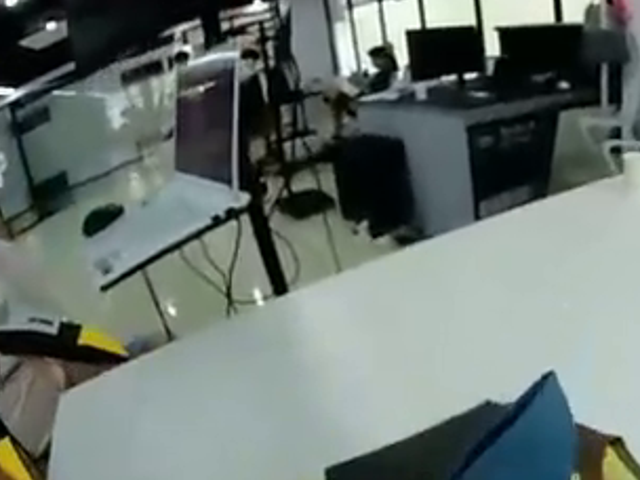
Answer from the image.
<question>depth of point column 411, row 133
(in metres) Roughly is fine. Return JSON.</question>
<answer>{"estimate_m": 2.4}</answer>
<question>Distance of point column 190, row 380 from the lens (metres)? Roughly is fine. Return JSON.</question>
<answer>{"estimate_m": 0.5}</answer>
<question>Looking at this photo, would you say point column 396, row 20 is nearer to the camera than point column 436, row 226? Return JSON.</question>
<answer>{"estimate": false}</answer>
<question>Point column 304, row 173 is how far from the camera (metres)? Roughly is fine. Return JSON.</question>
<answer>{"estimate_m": 4.4}</answer>
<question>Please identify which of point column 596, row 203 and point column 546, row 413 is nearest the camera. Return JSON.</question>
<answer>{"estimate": "point column 546, row 413"}</answer>
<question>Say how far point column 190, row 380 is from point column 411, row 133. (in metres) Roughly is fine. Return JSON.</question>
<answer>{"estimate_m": 2.1}</answer>
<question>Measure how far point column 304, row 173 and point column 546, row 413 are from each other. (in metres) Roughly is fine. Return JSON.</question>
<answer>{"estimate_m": 4.3}</answer>
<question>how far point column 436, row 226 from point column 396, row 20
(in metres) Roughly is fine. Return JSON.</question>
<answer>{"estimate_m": 3.8}</answer>
